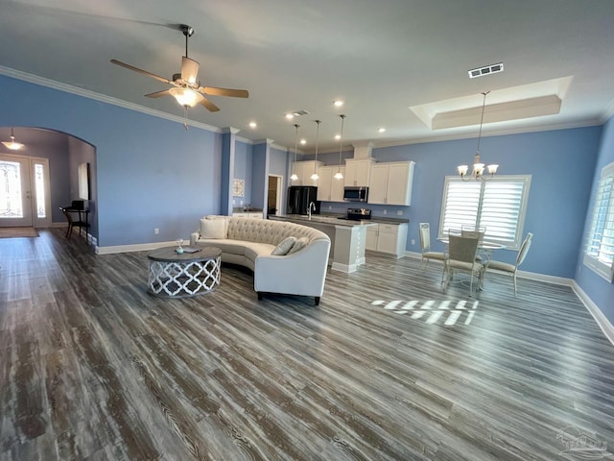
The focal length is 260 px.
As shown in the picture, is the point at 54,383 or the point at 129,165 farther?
the point at 129,165

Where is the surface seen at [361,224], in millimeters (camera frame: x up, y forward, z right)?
(126, 5156, 1091)

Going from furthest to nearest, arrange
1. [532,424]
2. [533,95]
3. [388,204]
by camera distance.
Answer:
1. [388,204]
2. [533,95]
3. [532,424]

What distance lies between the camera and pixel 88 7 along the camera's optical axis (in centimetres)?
248

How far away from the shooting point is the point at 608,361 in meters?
2.55

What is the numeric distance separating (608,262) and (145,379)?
5.42 m

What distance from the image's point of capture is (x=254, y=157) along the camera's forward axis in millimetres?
8086

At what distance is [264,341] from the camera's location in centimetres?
256

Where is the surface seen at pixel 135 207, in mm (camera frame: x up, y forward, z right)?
(497, 5648, -3777)

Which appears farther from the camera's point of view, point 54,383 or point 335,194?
point 335,194

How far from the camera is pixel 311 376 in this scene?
210 cm

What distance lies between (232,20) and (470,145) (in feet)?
18.7

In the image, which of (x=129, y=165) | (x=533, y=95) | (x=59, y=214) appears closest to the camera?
(x=533, y=95)

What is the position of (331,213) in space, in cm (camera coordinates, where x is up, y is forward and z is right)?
(56, 859, 82)

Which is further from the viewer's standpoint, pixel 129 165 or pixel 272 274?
pixel 129 165

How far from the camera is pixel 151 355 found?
2.24 meters

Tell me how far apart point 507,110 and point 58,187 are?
12590mm

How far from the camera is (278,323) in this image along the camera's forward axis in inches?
116

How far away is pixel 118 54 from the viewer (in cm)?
331

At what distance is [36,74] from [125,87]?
4.00ft

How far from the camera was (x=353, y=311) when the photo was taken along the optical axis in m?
3.36

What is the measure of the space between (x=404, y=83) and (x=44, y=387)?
489 centimetres

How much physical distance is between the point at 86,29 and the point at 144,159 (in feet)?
10.2
